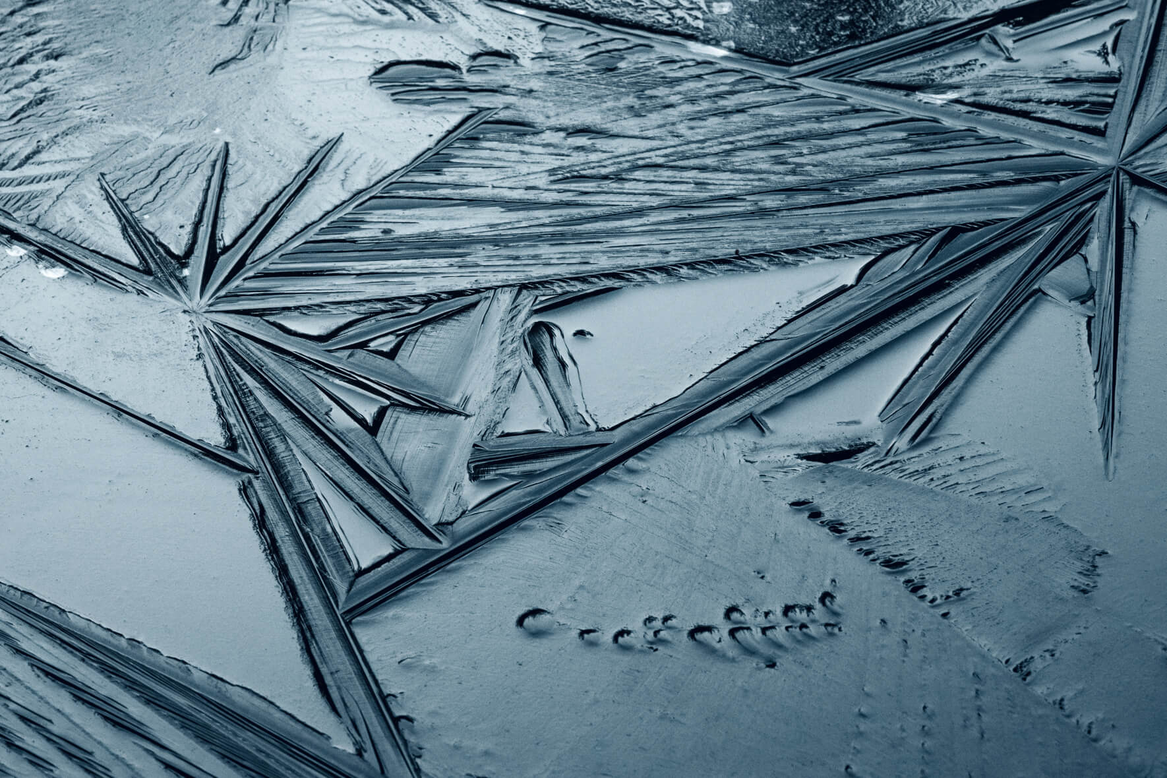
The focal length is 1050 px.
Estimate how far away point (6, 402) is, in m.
0.234
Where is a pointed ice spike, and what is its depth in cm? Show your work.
Position in the image: (747, 378)
Endpoints: (345, 606), (1103, 186)
Apparent span = sqrt((1103 - 345)^2 + (606 - 186)^2) = 867 px
Real span ≈ 20.1 cm
Distance from the camera = focal length * real span / apparent span = 1050 * 20.1 / 867 = 24.3 cm
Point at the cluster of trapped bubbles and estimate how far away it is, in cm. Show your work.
Position in the image: (711, 637)
Endpoints: (515, 626), (842, 628)
Apparent span = sqrt((842 - 515)^2 + (628 - 626)^2) = 327 px
Real span ≈ 6.5 cm
Distance from the camera = focal length * real span / apparent span = 1050 * 6.5 / 327 = 20.9 cm
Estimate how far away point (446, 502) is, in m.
0.221
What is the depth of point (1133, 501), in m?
0.221
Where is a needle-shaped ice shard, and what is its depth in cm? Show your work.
Position in the image: (976, 333)
Endpoints: (885, 446), (1088, 206)
Apparent span = sqrt((1088 - 885)^2 + (446 - 206)^2) = 314 px
Real span ≈ 7.4 cm
Distance from the camera = focal length * real span / apparent span = 1050 * 7.4 / 314 = 24.7 cm
